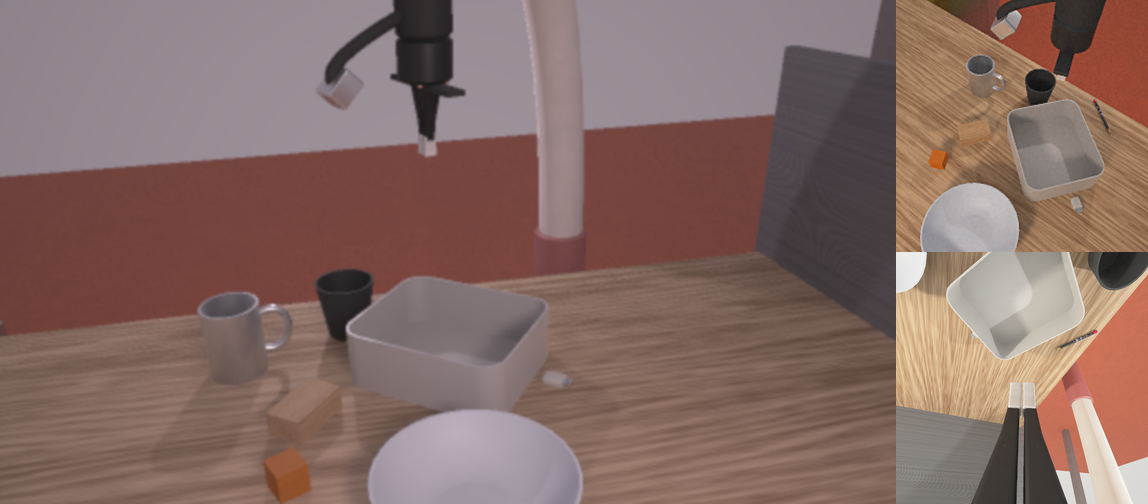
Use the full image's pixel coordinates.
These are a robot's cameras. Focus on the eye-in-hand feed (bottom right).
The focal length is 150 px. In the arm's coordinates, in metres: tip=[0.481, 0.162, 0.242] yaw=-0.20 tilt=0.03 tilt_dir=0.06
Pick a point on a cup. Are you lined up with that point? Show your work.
Cup: pixel (1117, 267)
Where the gripper would land: (1020, 287)
Error right in the image ≈ 0.171 m
Error up in the image ≈ 0.038 m
Image right, in the arm's axes = (cos(yaw), sin(yaw)) = (cos(-0.20), sin(-0.20)) = (0.980, -0.199)
Image up, in the arm's axes = (-sin(yaw), cos(yaw)) = (0.199, 0.980)
Move = error right * image right + error up * image up = 0.171 * (0.980, -0.199) + 0.038 * (0.199, 0.980) = (0.175, 0.003) m
New position = tip + move = (0.481, 0.162) + (0.175, 0.003) = (0.656, 0.165) m
Distance to move = sqrt(0.175^2 + 0.003^2) = 0.175 m
Lined up (within 0.02 m)? 0.175 >= 0.02, so no
